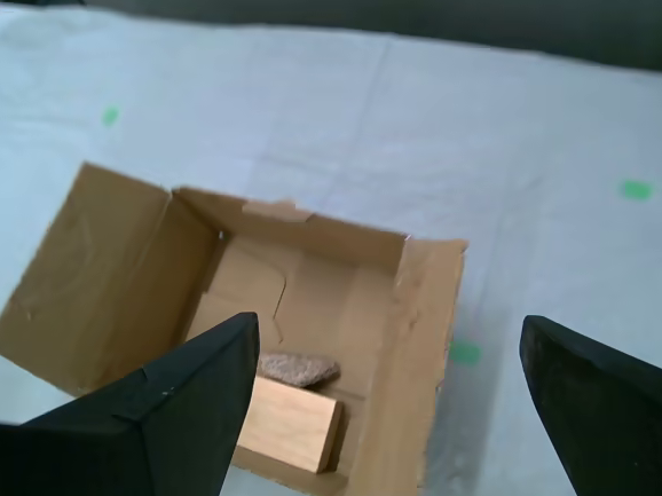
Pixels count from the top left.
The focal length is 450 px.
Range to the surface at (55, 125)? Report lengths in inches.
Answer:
24.8 in
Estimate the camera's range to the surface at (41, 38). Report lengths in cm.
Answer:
71.7 cm
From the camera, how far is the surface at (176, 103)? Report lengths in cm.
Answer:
60.2 cm
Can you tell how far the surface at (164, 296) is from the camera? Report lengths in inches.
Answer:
16.8 in
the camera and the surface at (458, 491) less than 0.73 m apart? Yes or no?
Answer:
yes
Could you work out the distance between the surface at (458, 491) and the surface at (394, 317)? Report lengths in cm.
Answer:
17.5 cm
